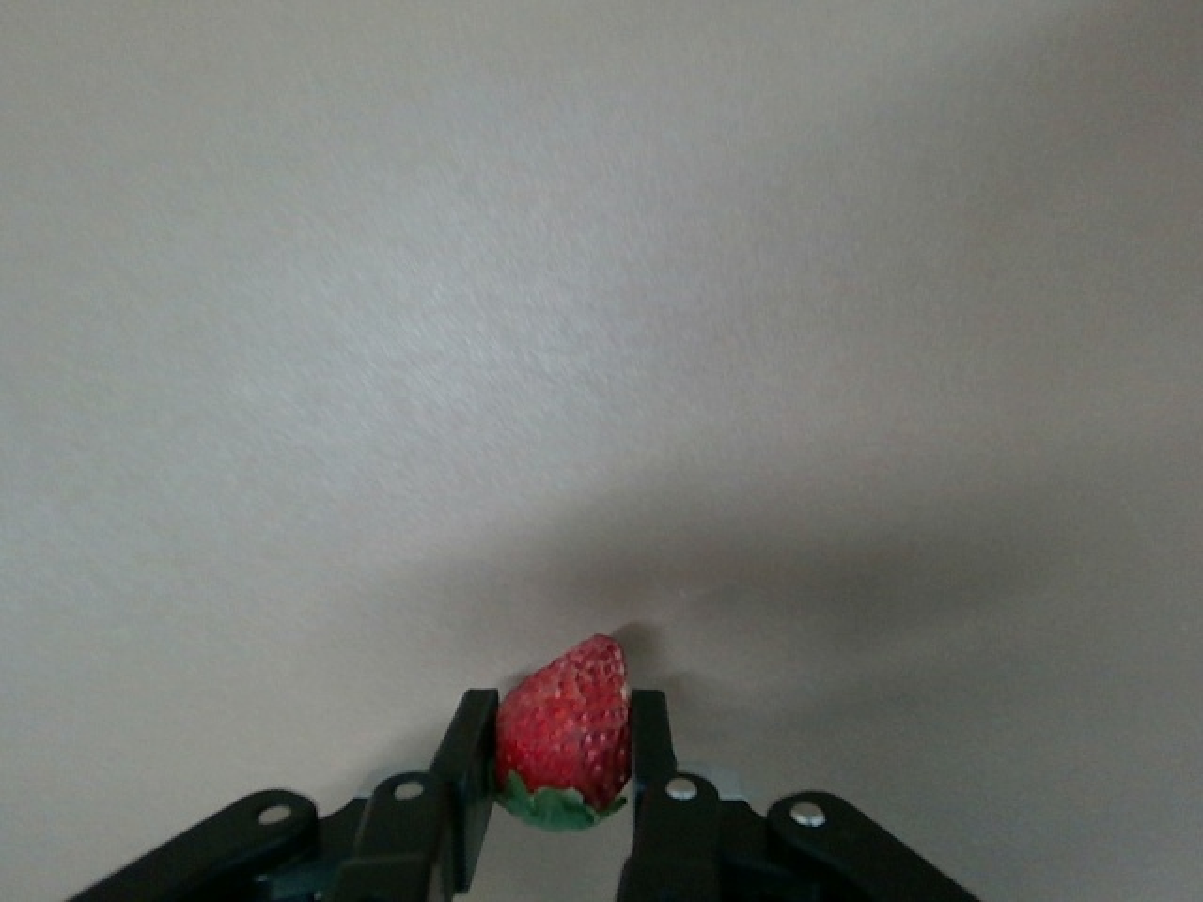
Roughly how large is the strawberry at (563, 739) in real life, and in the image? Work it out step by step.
Actual span ≈ 3.3 cm
Opposite edges: (563, 653), (563, 829)
Apparent span = 829 − 653 = 176 px
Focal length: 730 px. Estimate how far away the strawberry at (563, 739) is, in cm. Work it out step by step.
Depth = focal length × actual span ÷ apparent span = 730 × 3.3 ÷ 176 = 13.7 cm
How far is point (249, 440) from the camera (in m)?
0.17
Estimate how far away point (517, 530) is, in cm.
17.1
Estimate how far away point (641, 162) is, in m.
0.17
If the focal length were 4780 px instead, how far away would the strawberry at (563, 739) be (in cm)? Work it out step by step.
Depth = focal length × actual span ÷ apparent span = 4780 × 3.3 ÷ 176 = 89.6 cm
